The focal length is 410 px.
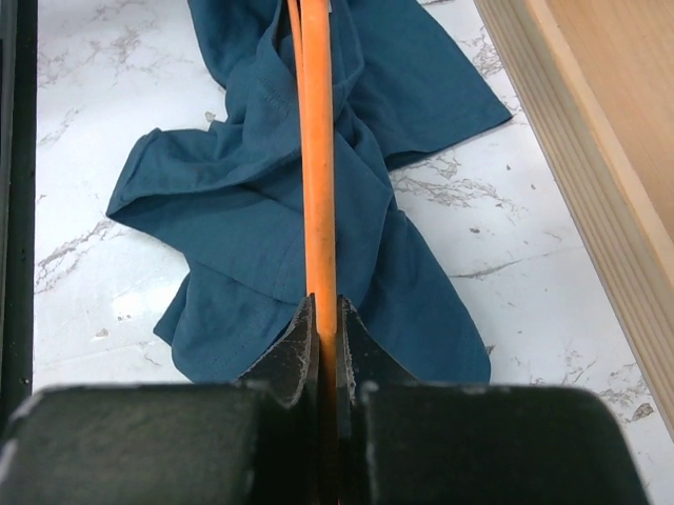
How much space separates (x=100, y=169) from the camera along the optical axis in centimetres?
31.6

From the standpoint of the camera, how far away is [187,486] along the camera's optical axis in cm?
3.0

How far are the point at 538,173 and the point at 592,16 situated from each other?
6.43 inches

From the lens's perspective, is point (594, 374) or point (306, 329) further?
point (594, 374)

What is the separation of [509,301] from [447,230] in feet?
0.212

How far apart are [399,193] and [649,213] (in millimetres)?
155

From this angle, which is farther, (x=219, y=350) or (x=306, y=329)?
(x=219, y=350)

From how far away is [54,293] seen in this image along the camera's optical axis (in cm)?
28.7

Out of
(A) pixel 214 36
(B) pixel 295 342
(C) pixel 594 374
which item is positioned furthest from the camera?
(A) pixel 214 36

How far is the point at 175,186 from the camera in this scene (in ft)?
0.840

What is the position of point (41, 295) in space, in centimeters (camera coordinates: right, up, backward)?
(-20.7, -2.9, -28.7)

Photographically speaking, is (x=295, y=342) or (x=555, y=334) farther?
(x=555, y=334)

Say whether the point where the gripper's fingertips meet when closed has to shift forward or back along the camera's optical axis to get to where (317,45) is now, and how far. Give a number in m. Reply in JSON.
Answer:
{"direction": "back", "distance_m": 0.063}

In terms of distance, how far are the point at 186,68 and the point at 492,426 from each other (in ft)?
1.248

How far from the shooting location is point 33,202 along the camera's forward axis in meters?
0.313

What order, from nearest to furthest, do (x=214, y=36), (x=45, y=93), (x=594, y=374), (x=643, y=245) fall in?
(x=643, y=245) < (x=594, y=374) < (x=214, y=36) < (x=45, y=93)

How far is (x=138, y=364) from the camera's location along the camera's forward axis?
0.890 feet

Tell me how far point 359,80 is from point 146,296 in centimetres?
23.2

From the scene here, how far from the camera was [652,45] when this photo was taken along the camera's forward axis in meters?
0.341

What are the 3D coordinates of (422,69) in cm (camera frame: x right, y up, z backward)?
(7.2, 15.1, -33.7)

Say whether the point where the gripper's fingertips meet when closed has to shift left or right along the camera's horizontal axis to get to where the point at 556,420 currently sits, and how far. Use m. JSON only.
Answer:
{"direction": "right", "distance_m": 0.020}

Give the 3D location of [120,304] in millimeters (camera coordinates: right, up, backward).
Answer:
(-149, -35, -284)

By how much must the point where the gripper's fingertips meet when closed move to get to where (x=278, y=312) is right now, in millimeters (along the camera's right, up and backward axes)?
(-32, -15, -99)

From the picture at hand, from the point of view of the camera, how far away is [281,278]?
0.809 ft

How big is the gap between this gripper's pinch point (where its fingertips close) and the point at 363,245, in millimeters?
105

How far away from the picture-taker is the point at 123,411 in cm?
3.3

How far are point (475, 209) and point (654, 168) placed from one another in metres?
0.141
